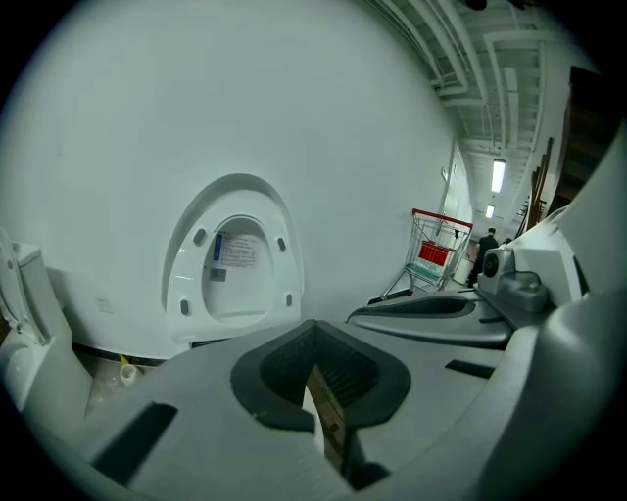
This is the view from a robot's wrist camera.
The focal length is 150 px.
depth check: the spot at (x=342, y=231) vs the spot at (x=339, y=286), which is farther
the spot at (x=339, y=286)
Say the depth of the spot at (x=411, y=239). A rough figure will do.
1146 mm
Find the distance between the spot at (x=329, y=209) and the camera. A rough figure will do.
652 mm
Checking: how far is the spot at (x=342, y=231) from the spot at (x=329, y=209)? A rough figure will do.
137 mm
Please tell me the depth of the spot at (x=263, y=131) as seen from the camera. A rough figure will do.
423 mm
